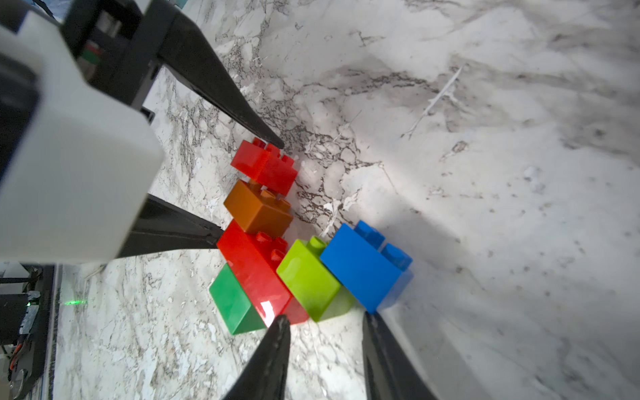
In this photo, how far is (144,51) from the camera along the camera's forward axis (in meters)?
0.080

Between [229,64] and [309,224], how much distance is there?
0.744 ft

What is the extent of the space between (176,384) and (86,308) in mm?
213

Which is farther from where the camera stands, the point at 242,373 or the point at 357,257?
the point at 357,257

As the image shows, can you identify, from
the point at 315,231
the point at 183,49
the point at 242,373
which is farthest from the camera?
the point at 315,231

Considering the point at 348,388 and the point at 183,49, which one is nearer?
the point at 183,49

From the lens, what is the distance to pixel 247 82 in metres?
0.238

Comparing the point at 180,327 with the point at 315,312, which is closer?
the point at 315,312

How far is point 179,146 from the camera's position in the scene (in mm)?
277

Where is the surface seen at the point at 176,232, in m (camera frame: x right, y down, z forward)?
(-0.088, 0.019, 0.140)

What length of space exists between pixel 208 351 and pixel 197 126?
0.718ft

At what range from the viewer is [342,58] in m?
0.176

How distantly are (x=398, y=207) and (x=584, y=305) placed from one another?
0.074m

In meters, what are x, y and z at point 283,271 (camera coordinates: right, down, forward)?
(-0.017, 0.031, 0.106)

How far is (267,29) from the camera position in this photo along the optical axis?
0.247 meters

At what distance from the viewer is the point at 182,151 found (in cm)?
26.9

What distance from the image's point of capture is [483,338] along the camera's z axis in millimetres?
92

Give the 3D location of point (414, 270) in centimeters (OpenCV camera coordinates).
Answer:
(4.6, 3.2, 11.1)

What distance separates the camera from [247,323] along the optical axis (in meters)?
0.122

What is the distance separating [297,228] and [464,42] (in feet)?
0.471

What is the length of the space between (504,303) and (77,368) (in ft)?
1.332

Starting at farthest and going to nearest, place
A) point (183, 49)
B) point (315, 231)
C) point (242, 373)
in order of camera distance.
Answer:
point (315, 231) → point (183, 49) → point (242, 373)

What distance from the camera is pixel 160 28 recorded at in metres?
0.081
